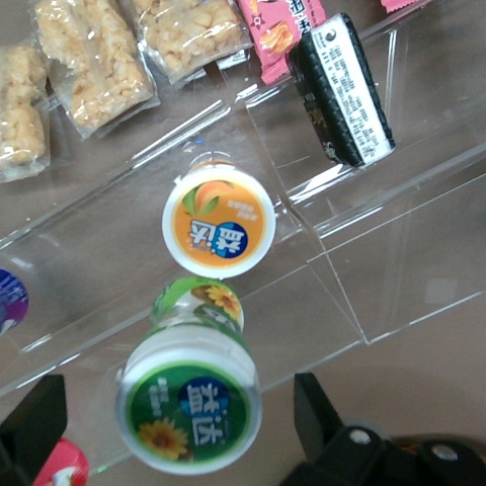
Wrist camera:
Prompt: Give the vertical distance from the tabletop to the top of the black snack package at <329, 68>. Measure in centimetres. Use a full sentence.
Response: Measured up from the tabletop, the highest point of the black snack package at <329, 68> is at 14.4 cm.

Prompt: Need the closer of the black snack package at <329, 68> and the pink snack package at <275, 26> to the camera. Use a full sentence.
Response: Of the black snack package at <329, 68> and the pink snack package at <275, 26>, the one in front from the camera's view is the black snack package.

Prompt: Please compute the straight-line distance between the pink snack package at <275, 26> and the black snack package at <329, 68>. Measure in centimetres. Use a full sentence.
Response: The straight-line distance between the pink snack package at <275, 26> and the black snack package at <329, 68> is 8.9 cm.

